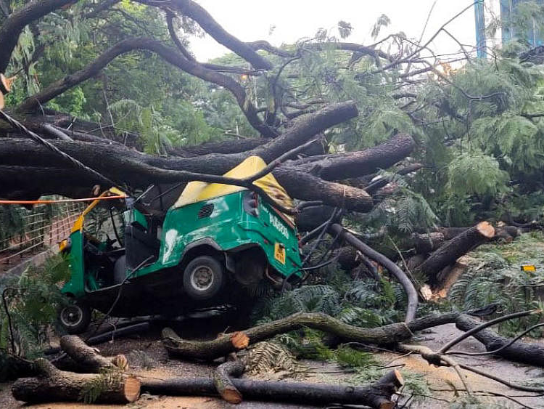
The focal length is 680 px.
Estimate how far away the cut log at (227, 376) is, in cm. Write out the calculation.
Endpoints: (231, 357), (231, 403)
Actual size: about 30.9 cm
Size in pixels = 403 - 357 = 46 px
Depth = focal length * actual size / size in pixels = 680 * 30.9 / 46 = 456.8 cm
